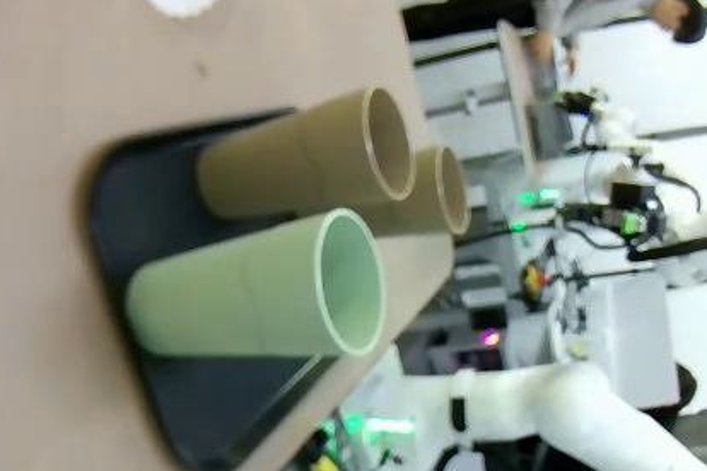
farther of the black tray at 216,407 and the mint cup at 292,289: the black tray
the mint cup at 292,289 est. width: 7.2 cm
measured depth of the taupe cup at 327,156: 41.8 cm
